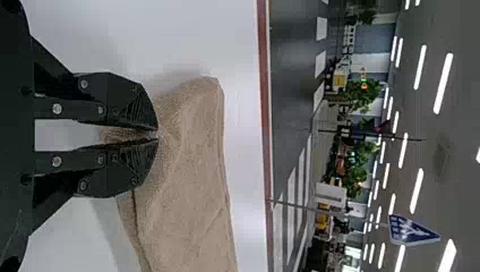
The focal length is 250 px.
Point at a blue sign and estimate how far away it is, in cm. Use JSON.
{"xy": [410, 235], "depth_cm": 279.8}
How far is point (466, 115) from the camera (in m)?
4.028
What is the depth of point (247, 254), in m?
0.575
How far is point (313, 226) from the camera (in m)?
8.609
